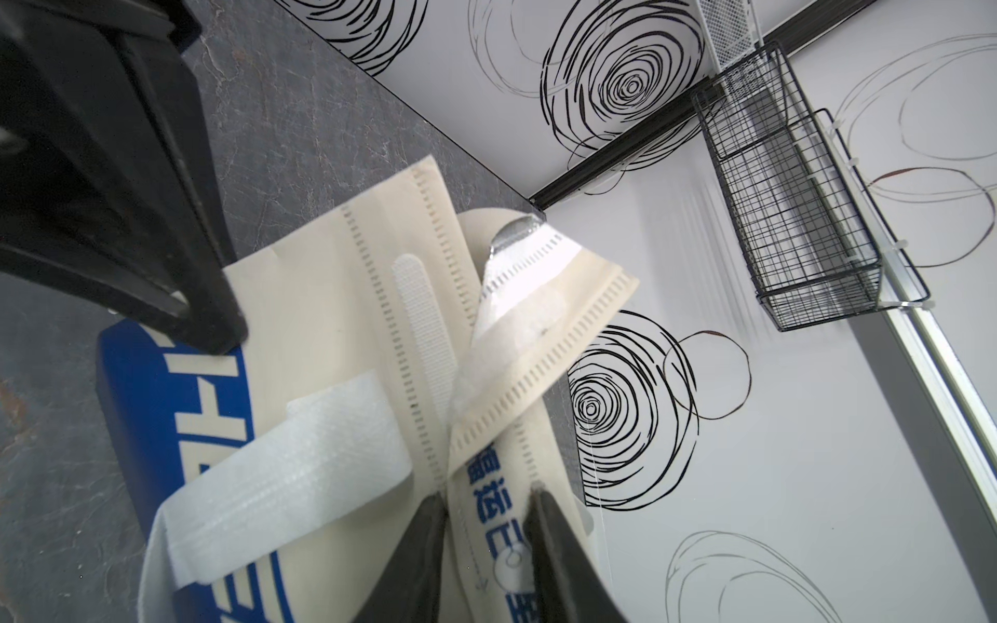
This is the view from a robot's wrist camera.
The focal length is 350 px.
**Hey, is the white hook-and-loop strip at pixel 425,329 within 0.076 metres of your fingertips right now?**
yes

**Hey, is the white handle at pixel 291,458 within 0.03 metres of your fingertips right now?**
no

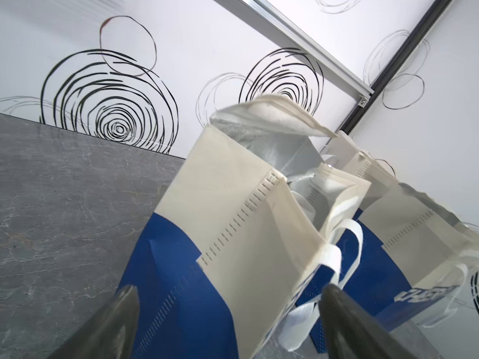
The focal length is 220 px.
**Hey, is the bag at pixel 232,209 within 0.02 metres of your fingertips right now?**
no

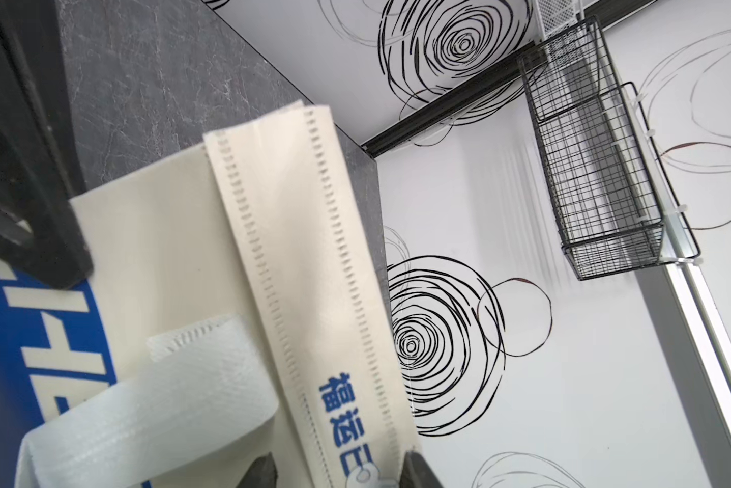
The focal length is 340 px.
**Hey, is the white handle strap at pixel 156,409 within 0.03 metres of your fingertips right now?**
no

